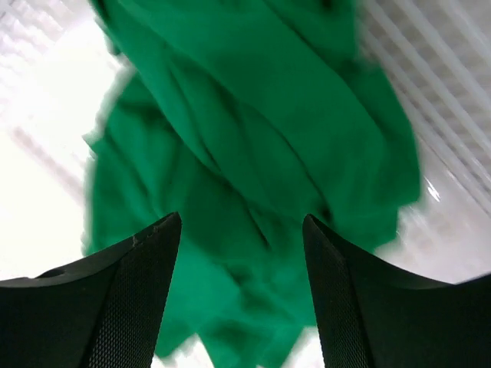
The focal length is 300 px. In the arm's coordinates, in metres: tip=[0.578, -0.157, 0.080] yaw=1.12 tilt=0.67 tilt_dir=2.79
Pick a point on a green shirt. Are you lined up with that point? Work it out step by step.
Green shirt: at (253, 138)
Going straight down, the gripper lands at: (243, 212)
Error right in the picture ≈ 0.005 m
Error up in the picture ≈ 0.039 m
Picture right, in the arm's axes = (cos(yaw), sin(yaw)) = (cos(1.12), sin(1.12)) = (0.436, 0.900)
Picture up, in the arm's axes = (-sin(yaw), cos(yaw)) = (-0.900, 0.436)
Move = error right * picture right + error up * picture up = 0.005 * (0.436, 0.900) + 0.039 * (-0.900, 0.436) = (-0.033, 0.022) m
Target = tip + move = (0.578, -0.157) + (-0.033, 0.022) = (0.545, -0.135) m
Length of the move = sqrt((-0.033)^2 + 0.022^2) = 0.040 m
Lined up (within 0.02 m)? 0.040 >= 0.02, so no
